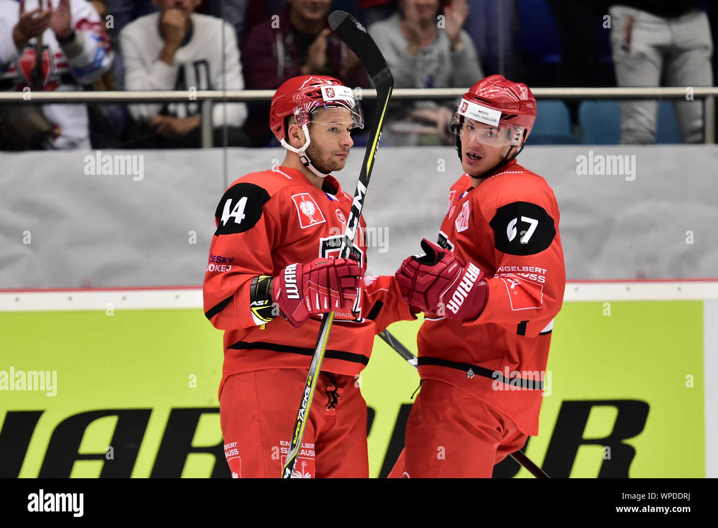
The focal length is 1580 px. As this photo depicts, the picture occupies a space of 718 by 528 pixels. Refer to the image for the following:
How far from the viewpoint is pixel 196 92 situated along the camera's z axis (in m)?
7.29

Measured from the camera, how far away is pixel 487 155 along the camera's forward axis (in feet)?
16.1

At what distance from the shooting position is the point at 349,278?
4.30 meters

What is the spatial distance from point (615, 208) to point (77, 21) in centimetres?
263

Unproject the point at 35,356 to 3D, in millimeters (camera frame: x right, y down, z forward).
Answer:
(-1431, 411, 7012)

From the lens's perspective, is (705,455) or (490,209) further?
(705,455)

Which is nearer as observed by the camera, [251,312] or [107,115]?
[251,312]

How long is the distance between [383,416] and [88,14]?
89.4 inches

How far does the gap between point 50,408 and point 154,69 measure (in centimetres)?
161

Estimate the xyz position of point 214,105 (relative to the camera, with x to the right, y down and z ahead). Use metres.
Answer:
(-0.67, -0.73, 7.30)

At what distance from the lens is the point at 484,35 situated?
293 inches

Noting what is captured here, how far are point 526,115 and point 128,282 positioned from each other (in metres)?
2.81

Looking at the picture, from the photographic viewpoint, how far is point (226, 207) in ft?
15.2

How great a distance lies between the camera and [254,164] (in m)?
7.24

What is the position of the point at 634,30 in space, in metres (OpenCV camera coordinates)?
(1.31, -1.11, 7.54)

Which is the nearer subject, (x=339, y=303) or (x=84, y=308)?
(x=339, y=303)

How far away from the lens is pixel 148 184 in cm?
720

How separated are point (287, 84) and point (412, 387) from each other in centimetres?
241

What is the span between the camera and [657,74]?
296 inches

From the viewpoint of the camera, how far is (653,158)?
293 inches

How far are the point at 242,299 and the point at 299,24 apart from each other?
125 inches
